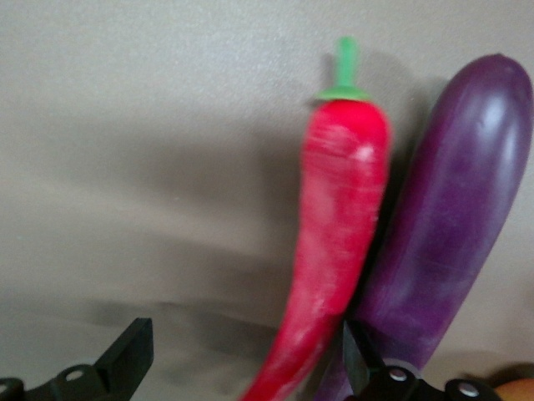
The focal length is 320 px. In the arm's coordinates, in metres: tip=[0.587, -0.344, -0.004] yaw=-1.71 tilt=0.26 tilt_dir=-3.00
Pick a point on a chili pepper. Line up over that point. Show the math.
Chili pepper: at (333, 243)
Spot straight below the gripper: (249, 326)
Gap right in the picture: about 0.035 m
Gap up in the picture: about 0.056 m
Picture right, in the arm's axes = (cos(yaw), sin(yaw)) = (cos(-1.71), sin(-1.71)) = (-0.139, -0.990)
Picture up, in the arm's axes = (-sin(yaw), cos(yaw)) = (0.990, -0.139)
Move = gap right * picture right + gap up * picture up = 0.035 * (-0.139, -0.990) + 0.056 * (0.990, -0.139) = (0.051, -0.042) m
Goal = tip + move = (0.587, -0.344) + (0.051, -0.042) = (0.638, -0.386) m
Length of the move = sqrt(0.051^2 + (-0.042)^2) = 0.066 m
Already lined up (within 0.02 m)? 0.066 >= 0.02, so no
